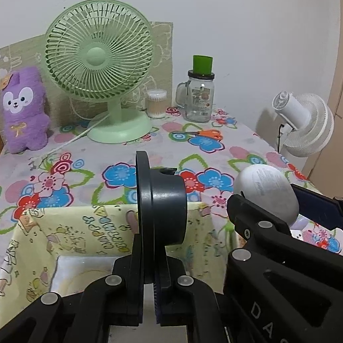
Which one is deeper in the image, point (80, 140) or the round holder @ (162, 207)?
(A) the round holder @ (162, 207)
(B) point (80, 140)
B
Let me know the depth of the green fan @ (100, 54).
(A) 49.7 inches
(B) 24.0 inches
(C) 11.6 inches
C
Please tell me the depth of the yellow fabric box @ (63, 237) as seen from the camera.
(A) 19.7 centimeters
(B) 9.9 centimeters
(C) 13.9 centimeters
A
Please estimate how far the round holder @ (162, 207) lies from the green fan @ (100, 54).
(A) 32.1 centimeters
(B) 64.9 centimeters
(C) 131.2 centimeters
A
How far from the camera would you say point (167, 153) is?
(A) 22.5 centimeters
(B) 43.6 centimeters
B
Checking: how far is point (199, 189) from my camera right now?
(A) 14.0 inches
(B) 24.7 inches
A
